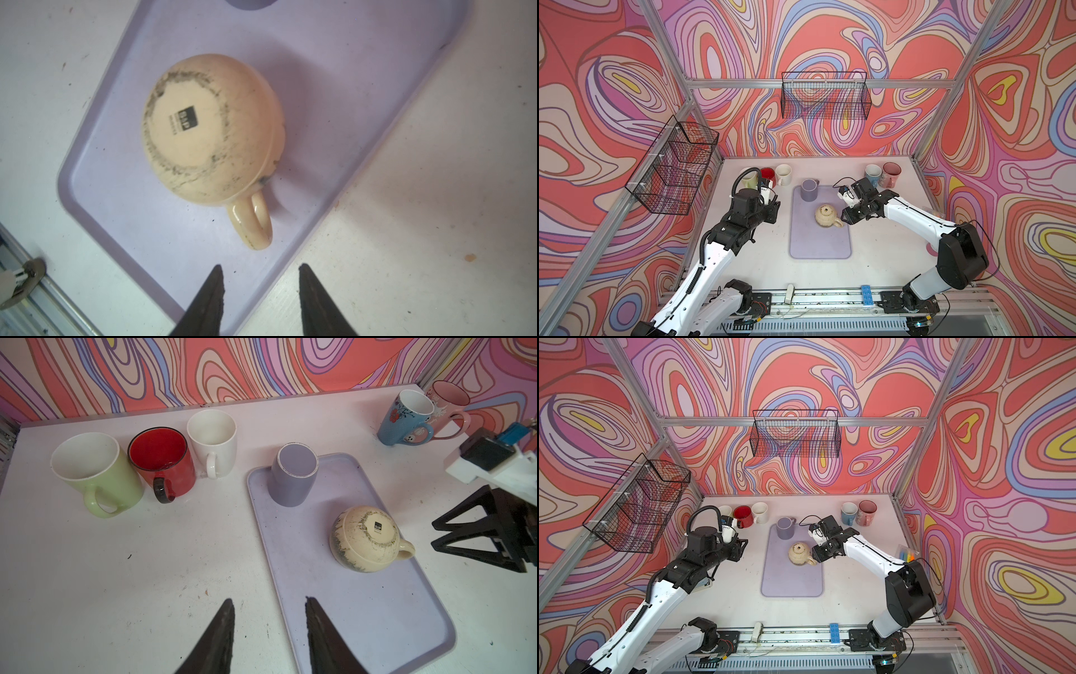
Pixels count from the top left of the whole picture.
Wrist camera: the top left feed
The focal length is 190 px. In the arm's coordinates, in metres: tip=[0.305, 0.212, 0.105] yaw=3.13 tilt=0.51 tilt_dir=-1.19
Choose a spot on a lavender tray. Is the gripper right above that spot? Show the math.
Lavender tray: pixel (363, 58)
Where the gripper would land: (267, 243)
Gap right in the picture ≈ 0.077 m
Gap up in the picture ≈ 0.139 m
Picture right, in the arm's axes = (cos(yaw), sin(yaw)) = (cos(3.13), sin(3.13)) = (-1.000, 0.012)
Picture up, in the arm's axes = (-sin(yaw), cos(yaw)) = (-0.012, -1.000)
Move = gap right × picture right + gap up × picture up = 0.077 × (-1.000, 0.012) + 0.139 × (-0.012, -1.000) = (-0.079, -0.138) m
Goal = tip + move = (0.305, 0.212) + (-0.079, -0.138) = (0.226, 0.074) m
Length of the move = √((-0.079)² + (-0.138)²) = 0.159 m
Lined up (within 0.02 m)? 0.159 ≥ 0.02, so no
